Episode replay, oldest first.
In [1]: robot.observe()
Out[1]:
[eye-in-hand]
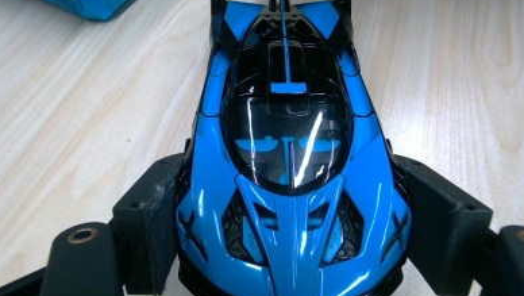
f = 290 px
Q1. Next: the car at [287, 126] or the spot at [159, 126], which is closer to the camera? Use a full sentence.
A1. Between the spot at [159, 126] and the car at [287, 126], the nearer to the camera turns out to be the car at [287, 126].

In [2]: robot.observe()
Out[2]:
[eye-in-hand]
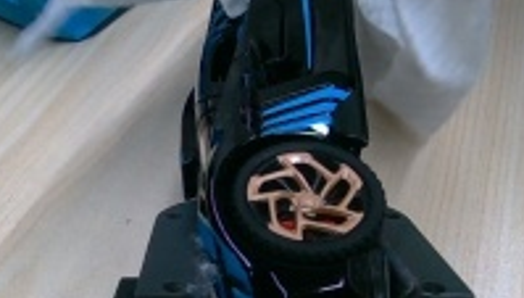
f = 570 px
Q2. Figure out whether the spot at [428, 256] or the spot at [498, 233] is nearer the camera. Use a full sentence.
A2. Checking the spot at [498, 233] against the spot at [428, 256], the one with less depth is the spot at [428, 256].

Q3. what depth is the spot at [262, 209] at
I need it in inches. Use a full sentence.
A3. Looking through the camera, the spot at [262, 209] is about 2.8 inches away.

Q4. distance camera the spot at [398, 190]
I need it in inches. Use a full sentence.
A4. The distance between the lens and the spot at [398, 190] is 6.6 inches.

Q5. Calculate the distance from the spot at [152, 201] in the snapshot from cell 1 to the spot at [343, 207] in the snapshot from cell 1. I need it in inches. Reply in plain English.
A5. Straight-line distance, the spot at [152, 201] in the snapshot from cell 1 to the spot at [343, 207] in the snapshot from cell 1: 1.8 inches.

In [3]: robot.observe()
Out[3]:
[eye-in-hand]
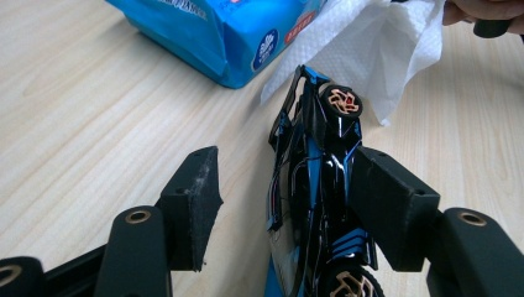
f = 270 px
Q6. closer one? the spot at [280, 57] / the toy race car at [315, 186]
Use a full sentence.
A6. The spot at [280, 57] and the toy race car at [315, 186] differ in depth, and the closer of them is the toy race car at [315, 186].

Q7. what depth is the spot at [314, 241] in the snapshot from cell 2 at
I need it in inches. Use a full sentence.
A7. The picture puts the spot at [314, 241] in the snapshot from cell 2 at a depth of 2.7 inches.

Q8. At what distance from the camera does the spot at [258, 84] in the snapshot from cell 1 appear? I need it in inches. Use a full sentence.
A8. From where the picture was taken, the spot at [258, 84] in the snapshot from cell 1 is about 3.4 inches away.

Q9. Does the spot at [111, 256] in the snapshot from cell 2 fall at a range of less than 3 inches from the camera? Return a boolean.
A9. false

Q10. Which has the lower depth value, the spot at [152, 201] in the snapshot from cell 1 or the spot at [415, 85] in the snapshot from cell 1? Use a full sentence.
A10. In the depth comparison of the spot at [152, 201] in the snapshot from cell 1 and the spot at [415, 85] in the snapshot from cell 1, the closer one is the spot at [152, 201] in the snapshot from cell 1.

